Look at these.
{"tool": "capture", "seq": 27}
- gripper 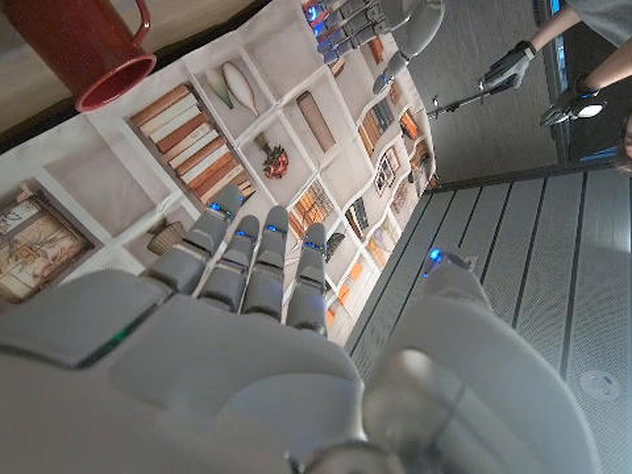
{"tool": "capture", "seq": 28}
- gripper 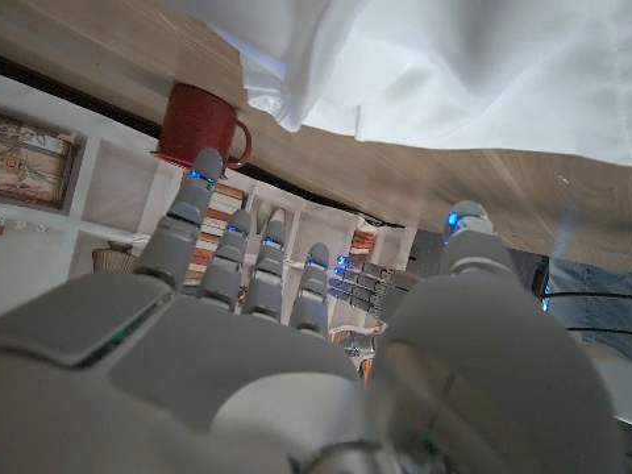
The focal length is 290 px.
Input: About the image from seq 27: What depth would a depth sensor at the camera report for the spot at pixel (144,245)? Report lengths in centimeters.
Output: 57.0
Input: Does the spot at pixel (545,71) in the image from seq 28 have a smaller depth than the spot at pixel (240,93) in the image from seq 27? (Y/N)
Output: Y
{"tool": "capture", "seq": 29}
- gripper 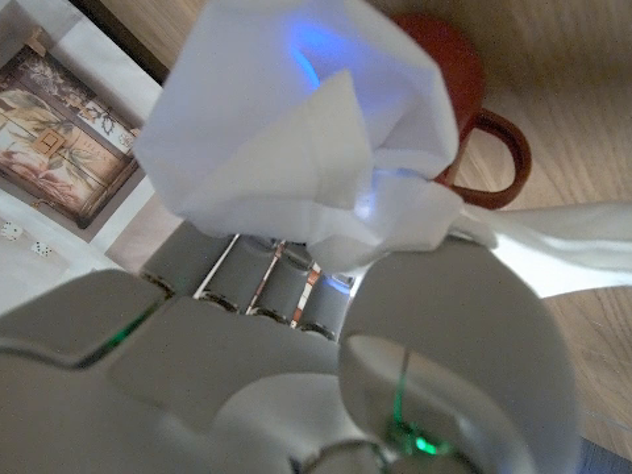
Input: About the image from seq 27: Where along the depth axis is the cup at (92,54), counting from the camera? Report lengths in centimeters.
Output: 26.6
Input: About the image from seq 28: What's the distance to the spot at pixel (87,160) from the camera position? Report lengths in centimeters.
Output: 52.7
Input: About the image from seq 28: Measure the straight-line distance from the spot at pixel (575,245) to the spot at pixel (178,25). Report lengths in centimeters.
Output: 68.8
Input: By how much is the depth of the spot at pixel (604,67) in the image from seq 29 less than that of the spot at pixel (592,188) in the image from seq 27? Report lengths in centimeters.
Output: 164.0
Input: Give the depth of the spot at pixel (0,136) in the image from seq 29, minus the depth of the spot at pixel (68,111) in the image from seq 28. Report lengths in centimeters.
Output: -21.2
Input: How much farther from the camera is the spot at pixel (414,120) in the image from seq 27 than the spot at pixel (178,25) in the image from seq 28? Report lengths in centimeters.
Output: 98.5
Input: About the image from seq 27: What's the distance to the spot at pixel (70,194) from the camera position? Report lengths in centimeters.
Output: 49.5
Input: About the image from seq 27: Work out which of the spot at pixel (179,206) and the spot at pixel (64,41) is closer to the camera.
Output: spot at pixel (64,41)
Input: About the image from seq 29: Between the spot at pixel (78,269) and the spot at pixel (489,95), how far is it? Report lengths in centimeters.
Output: 40.8
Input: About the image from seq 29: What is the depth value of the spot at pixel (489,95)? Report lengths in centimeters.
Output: 16.1
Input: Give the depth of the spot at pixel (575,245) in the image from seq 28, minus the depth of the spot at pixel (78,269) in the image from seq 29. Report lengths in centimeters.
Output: 21.9
